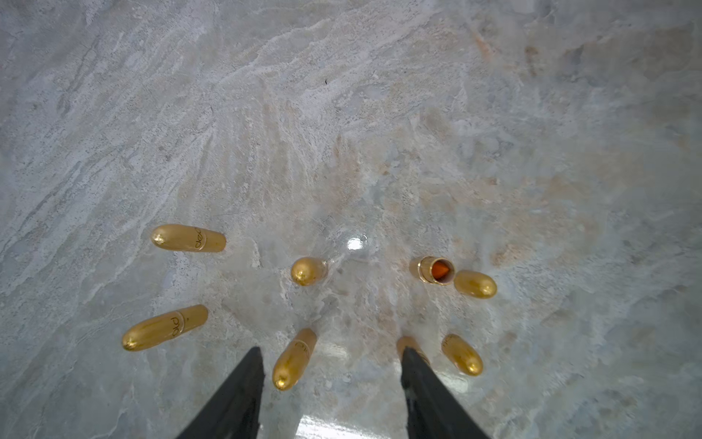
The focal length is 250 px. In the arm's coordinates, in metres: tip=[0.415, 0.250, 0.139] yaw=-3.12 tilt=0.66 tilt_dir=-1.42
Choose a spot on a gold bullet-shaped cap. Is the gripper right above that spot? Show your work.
Gold bullet-shaped cap: at (164, 326)
Spot straight below the gripper: (350, 309)
Error right in the image ≈ -0.132 m
Error up in the image ≈ -0.007 m
Image right, in the arm's axes = (cos(yaw), sin(yaw)) = (cos(-3.12), sin(-3.12)) = (-1.000, -0.022)
Image up, in the arm's axes = (-sin(yaw), cos(yaw)) = (0.022, -1.000)
Move = error right · image right + error up · image up = -0.132 · (-1.000, -0.022) + (-0.007) · (0.022, -1.000) = (0.132, 0.010) m
Goal = tip + move = (0.415, 0.250) + (0.132, 0.010) = (0.547, 0.260) m
Distance to move = √(0.132² + 0.010²) = 0.132 m
Lined up (within 0.02 m)? 0.132 ≥ 0.02, so no
